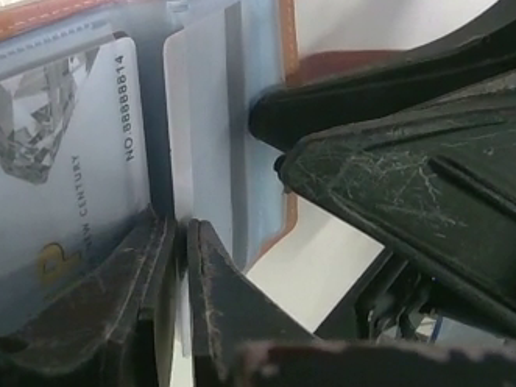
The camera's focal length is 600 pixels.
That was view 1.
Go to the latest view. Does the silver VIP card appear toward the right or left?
Left.
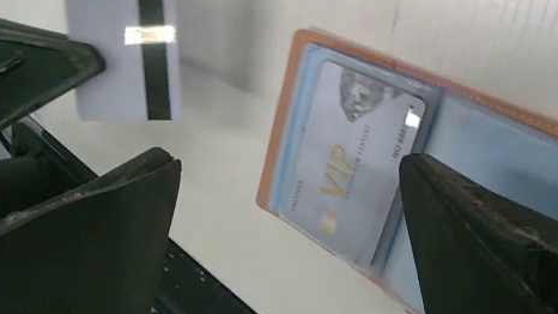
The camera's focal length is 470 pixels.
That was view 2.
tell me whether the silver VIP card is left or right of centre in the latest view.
Right.
